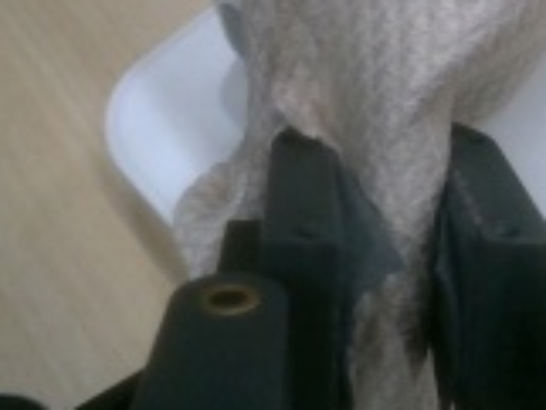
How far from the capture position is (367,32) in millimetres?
86

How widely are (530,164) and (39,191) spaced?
0.304 feet

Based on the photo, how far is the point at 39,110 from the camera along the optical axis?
6.09 inches

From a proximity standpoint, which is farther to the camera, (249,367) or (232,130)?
(232,130)

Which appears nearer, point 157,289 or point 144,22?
point 157,289

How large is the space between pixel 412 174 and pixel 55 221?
0.082 meters

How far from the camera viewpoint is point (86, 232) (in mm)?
143

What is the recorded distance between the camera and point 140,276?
5.45 inches

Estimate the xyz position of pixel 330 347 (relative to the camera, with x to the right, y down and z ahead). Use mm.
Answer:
(6, 14, 76)

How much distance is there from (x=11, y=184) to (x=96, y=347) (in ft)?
0.126

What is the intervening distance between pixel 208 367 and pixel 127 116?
78 mm

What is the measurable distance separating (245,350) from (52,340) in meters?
0.082

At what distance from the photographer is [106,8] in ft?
0.534

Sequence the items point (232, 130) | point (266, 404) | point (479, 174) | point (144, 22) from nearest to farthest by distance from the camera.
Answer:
point (266, 404) → point (479, 174) → point (232, 130) → point (144, 22)

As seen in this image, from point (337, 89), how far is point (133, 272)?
65mm

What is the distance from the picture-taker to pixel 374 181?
0.292ft

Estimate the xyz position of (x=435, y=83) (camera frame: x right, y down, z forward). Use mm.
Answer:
(19, -14, 85)

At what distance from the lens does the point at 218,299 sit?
72 mm

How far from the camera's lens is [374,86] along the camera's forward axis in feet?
0.285

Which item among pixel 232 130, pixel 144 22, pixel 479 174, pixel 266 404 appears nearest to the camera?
pixel 266 404

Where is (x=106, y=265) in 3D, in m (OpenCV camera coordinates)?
(-0.030, 0.011, 0.140)

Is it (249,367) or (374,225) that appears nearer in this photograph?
(249,367)

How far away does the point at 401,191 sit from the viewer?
0.289 ft
